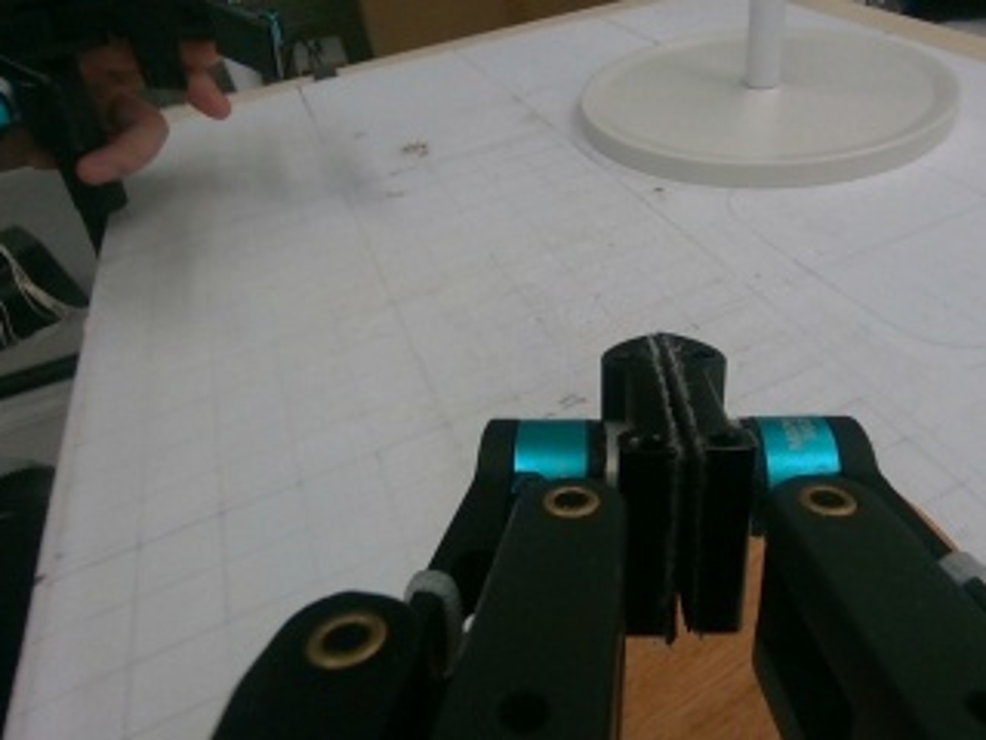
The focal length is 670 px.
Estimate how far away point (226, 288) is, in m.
0.297
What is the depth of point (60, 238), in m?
1.741
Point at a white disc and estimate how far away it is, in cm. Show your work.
Position in the image: (858, 112)
Endpoints: (583, 109), (956, 109)
Size in the image = 956 - 583 = 373 px
True size ~ 19.3 cm
Distance = focal length * true size / size in the image = 670 * 19.3 / 373 = 34.7 cm
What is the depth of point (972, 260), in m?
0.256
